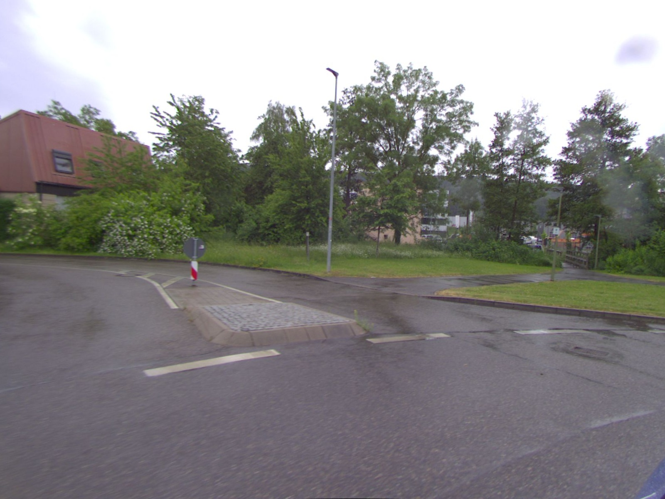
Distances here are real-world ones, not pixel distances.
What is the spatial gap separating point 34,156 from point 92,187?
4.43m

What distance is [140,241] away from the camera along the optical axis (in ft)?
68.3

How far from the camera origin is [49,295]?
989 cm

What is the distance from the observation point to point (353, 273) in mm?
17028

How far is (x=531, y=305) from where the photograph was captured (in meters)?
10.1

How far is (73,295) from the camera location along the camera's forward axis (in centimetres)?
987

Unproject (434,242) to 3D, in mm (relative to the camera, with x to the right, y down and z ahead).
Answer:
(9203, -596, 36771)

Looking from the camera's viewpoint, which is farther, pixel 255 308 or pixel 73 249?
pixel 73 249

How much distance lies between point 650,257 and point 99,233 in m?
32.6

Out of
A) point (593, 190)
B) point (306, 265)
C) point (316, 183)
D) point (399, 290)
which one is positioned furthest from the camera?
point (593, 190)

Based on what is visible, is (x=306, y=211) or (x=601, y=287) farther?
(x=306, y=211)

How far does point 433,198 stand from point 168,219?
745 inches

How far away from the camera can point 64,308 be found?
8.33 meters

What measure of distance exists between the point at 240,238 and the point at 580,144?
34384mm

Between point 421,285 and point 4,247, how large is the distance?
66.8 ft

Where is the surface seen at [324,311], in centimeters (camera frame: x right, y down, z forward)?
(-14, 122, 843)

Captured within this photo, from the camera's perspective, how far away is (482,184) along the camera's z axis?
34633mm

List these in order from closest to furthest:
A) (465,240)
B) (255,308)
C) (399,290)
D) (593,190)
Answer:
(255,308)
(399,290)
(465,240)
(593,190)

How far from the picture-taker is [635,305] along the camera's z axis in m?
10.1

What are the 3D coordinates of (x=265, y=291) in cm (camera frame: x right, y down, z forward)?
(-177, 109, 1119)

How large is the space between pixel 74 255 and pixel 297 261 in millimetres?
10835

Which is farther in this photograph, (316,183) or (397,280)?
(316,183)

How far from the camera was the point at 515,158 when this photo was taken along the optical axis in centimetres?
3415
